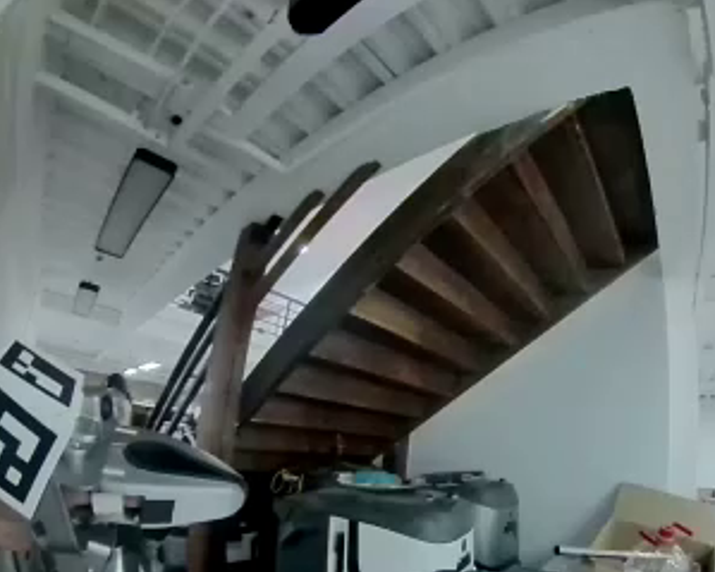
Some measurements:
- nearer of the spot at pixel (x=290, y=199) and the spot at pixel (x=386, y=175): spot at pixel (x=386, y=175)
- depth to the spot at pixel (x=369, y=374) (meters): 1.83
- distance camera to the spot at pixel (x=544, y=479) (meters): 1.63
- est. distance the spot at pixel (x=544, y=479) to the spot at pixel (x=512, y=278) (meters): 1.17
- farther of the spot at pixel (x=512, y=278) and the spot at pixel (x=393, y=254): spot at pixel (x=512, y=278)
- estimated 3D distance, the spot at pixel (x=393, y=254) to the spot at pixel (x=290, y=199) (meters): 0.75
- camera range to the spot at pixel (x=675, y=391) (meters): 1.41
